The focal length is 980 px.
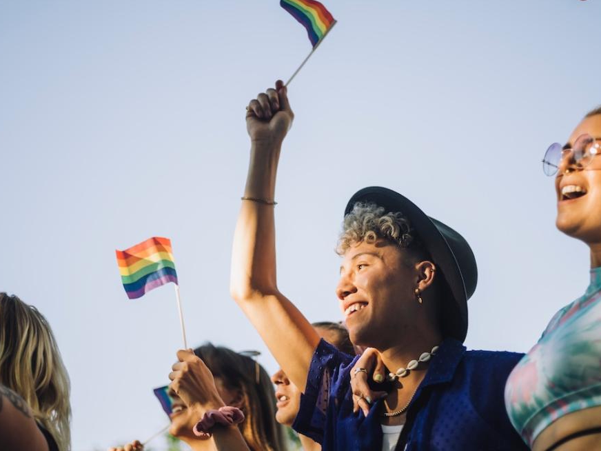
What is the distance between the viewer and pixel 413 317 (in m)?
3.56

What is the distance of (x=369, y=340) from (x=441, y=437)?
1.77 ft

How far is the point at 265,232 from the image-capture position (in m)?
3.95

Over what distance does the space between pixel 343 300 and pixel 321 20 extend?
1537 mm

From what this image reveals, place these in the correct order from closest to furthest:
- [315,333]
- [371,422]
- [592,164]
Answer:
[592,164] < [371,422] < [315,333]

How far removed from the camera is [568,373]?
7.41 feet

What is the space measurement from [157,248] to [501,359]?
266 cm

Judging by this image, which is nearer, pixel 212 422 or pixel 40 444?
pixel 40 444

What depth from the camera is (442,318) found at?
3.67 meters

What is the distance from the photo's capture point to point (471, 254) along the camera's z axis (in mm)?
3828

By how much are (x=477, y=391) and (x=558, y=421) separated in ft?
3.09

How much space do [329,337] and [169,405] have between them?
3.25 ft

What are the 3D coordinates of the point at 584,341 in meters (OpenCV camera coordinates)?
(0.66, 0.27, 2.28)

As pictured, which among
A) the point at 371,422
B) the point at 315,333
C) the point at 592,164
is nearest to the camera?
the point at 592,164

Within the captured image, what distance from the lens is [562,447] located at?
7.37ft

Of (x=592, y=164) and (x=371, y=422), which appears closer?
(x=592, y=164)

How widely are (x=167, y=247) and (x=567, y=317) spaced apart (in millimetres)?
3376

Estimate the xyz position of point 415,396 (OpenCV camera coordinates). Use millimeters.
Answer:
(387, 572, 3282)

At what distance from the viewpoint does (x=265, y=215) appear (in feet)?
13.0

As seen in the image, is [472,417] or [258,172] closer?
[472,417]

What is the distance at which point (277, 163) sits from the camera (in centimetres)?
407

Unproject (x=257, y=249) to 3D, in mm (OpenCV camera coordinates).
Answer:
(-173, 95, 3943)

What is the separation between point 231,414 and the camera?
3.77 m
